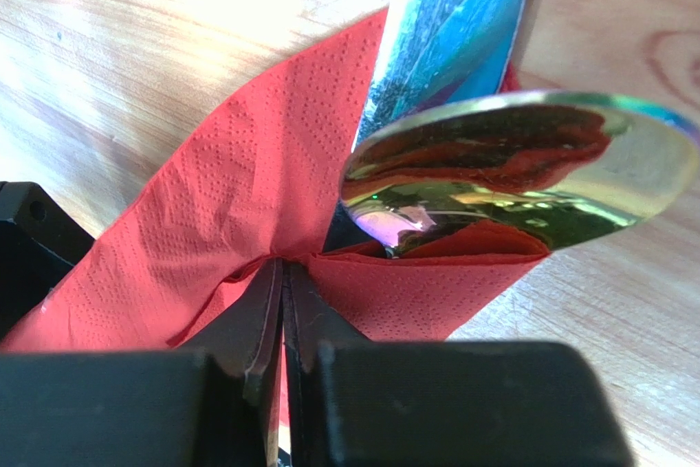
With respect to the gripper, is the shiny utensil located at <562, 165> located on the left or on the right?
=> right
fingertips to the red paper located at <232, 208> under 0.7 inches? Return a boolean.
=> false
